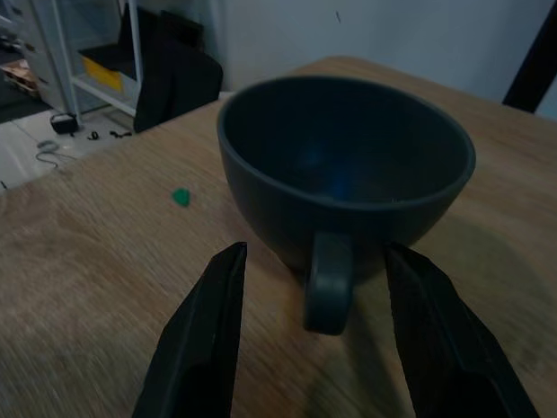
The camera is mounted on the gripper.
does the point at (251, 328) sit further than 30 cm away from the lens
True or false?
false
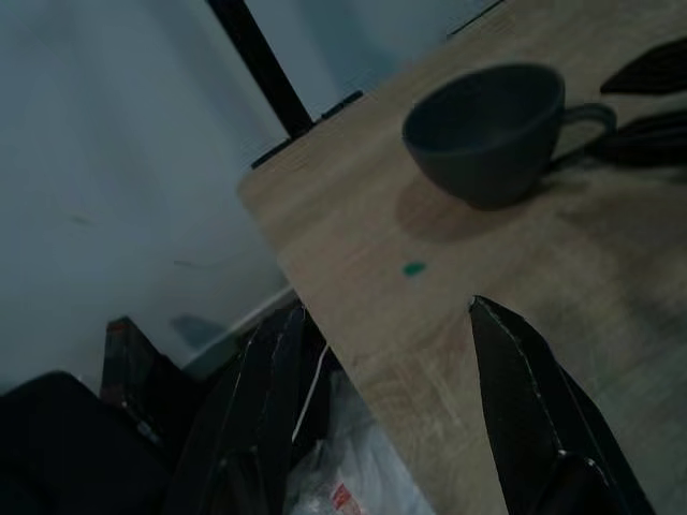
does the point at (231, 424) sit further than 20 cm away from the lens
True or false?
false
